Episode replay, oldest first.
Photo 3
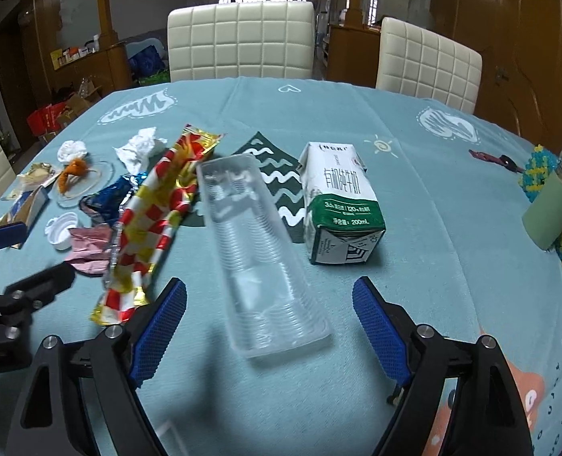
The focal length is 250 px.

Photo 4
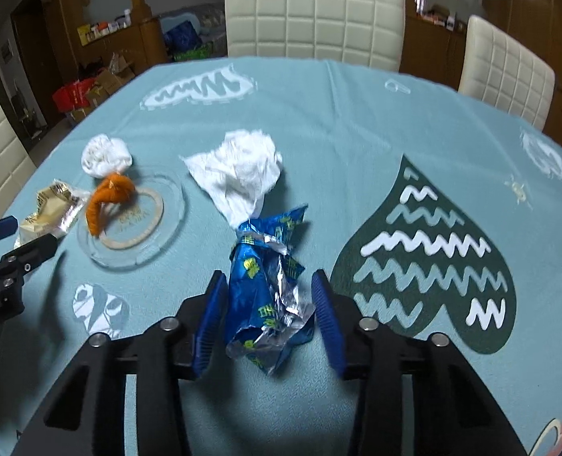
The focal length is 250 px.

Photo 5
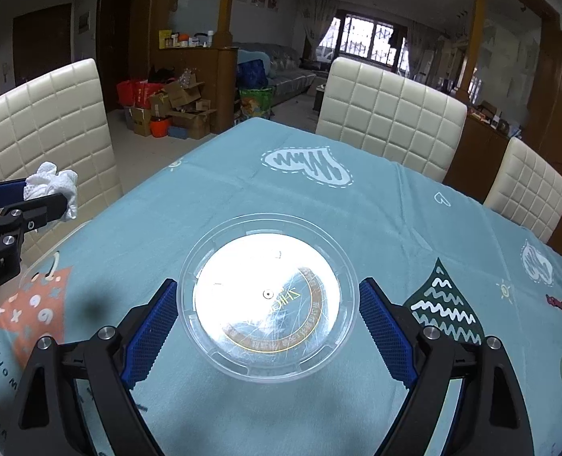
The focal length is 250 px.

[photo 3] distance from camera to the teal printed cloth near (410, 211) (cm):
21
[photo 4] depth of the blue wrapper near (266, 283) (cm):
10
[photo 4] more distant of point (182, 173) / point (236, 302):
point (182, 173)
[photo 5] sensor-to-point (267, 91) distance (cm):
237
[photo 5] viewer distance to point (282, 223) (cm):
13
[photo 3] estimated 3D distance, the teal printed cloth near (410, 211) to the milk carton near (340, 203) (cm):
10
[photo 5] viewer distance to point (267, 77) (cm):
253
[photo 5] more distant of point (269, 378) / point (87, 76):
point (87, 76)
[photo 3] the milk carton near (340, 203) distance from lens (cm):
16
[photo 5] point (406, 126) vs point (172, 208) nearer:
point (172, 208)
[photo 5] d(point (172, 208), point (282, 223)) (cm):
22
